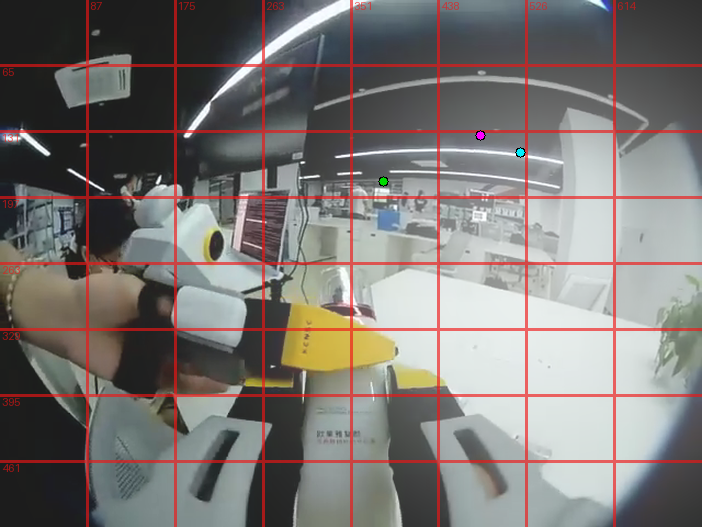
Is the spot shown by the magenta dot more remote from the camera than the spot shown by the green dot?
no
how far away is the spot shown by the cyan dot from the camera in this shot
In camera coordinates, the spot shown by the cyan dot has a depth of 11.0ft.
